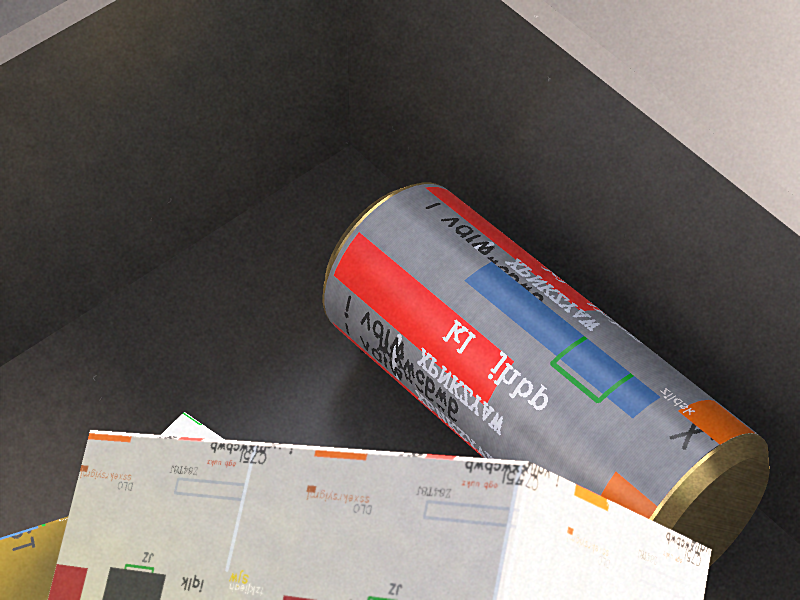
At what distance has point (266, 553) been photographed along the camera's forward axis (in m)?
0.381

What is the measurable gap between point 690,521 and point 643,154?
0.318 ft

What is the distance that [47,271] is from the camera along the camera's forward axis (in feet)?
1.854

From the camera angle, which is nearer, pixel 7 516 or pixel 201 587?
pixel 201 587

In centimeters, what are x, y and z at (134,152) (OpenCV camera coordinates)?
(-7.9, -4.4, 55.7)

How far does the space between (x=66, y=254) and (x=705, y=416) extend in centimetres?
20.1

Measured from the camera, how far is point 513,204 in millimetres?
567

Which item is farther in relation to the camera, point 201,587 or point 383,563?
point 201,587

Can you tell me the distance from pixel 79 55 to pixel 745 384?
204 mm

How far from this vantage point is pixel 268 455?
0.389m

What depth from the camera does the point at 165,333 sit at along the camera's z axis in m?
0.587

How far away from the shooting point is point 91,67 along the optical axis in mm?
520

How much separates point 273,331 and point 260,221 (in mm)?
45

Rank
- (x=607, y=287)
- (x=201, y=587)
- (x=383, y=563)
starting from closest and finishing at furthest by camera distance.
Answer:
1. (x=383, y=563)
2. (x=201, y=587)
3. (x=607, y=287)

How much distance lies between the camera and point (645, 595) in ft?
1.264

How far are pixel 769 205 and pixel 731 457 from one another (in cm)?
6.6

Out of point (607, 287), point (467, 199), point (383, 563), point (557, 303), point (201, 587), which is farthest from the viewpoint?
point (467, 199)

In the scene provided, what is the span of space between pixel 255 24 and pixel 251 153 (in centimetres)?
5.4

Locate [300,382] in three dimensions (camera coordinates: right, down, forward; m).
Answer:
(-0.031, 0.025, 0.576)

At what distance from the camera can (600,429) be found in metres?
0.489

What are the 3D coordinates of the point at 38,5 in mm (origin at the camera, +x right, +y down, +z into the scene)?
(-131, -107, 679)

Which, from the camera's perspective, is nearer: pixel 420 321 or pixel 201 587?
pixel 201 587

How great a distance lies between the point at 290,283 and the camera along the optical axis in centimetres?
59.9
